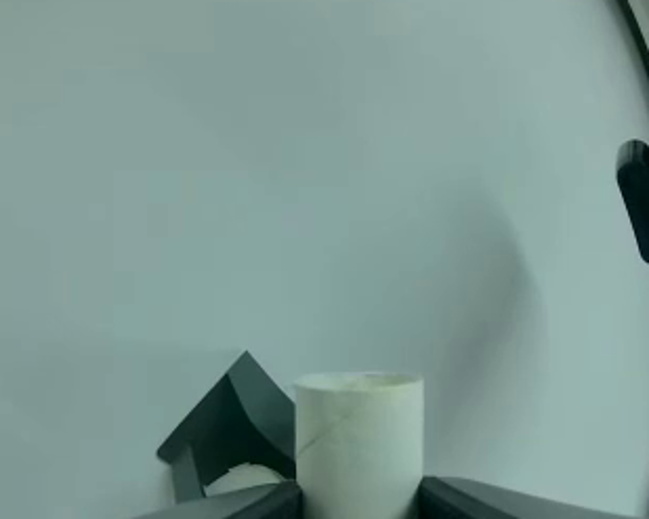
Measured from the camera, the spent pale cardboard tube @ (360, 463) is 7.4 centimeters away.
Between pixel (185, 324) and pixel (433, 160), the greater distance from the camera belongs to pixel (433, 160).
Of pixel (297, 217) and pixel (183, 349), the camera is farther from pixel (297, 217).
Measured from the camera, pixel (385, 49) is 25.9 centimeters away.
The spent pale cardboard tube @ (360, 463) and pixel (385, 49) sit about 30.5 centimeters from each other.
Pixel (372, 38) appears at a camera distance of 25.3 centimeters.
